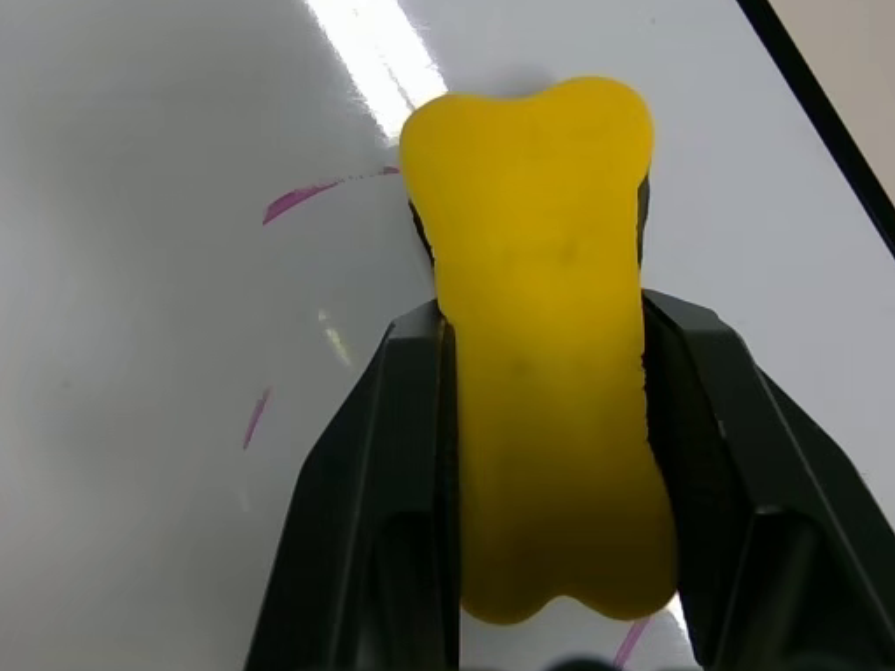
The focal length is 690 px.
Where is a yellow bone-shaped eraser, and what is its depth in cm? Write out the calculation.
Position in the image: (547, 367)
Endpoints: (524, 96), (550, 600)
Size in the image = √((550 - 524)² + (600 - 96)²) = 505 px
Real size ≈ 6.2 cm
Depth = focal length · real size / size in the image = 690 · 6.2 / 505 = 8.5 cm
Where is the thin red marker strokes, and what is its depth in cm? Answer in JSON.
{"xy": [286, 205], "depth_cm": 11.7}
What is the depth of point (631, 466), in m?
0.078
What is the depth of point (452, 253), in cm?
8.8
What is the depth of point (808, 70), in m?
0.122
